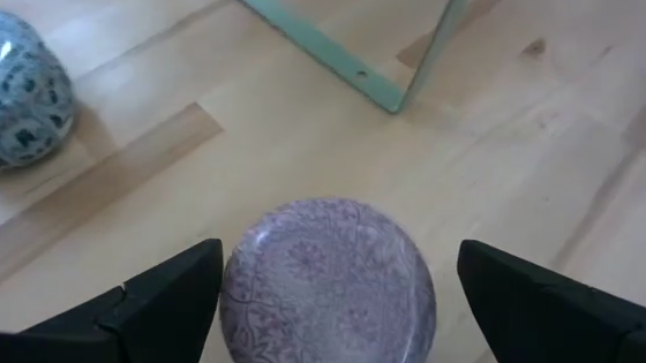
I'd like the distance from the camera to the speckled blue cup at x=0, y=89. Answer: 132 mm
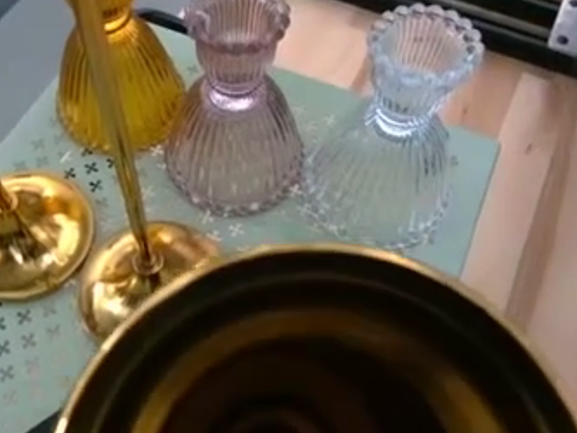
I'd like the distance from the camera to the pink ribbed holder at x=234, y=118. Answer: 237 mm
